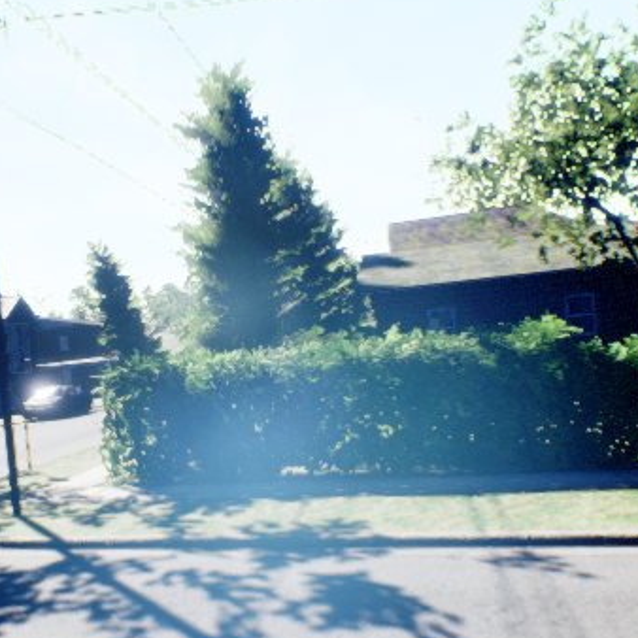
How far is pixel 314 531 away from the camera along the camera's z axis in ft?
25.4

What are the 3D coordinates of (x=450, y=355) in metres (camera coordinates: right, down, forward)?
(2.19, 0.69, 10.89)

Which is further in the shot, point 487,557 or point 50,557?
point 50,557

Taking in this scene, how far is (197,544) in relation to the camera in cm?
767

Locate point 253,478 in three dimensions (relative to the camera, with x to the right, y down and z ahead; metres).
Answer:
(-1.34, 3.20, 11.70)

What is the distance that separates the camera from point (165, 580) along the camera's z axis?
21.4 feet

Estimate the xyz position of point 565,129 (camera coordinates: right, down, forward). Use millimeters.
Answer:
(5389, -4181, 14903)

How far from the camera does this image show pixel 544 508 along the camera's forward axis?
8.23 metres

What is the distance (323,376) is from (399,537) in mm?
4021

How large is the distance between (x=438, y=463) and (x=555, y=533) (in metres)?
4.59

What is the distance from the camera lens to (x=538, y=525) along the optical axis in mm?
7529

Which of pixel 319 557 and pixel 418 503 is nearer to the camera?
pixel 319 557

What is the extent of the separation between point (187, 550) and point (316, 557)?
1.76 meters

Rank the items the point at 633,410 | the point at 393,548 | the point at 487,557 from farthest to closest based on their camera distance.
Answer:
the point at 633,410 > the point at 393,548 > the point at 487,557

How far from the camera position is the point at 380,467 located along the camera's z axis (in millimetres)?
10948

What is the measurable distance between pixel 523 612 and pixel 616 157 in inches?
527

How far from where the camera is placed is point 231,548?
24.8ft

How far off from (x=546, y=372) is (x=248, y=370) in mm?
5077

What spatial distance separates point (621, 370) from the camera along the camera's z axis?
10.5m

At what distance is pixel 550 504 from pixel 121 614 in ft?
18.8

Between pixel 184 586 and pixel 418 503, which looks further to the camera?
pixel 418 503

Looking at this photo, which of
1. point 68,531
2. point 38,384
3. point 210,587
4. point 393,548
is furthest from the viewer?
point 38,384

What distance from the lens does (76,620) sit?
18.1 feet
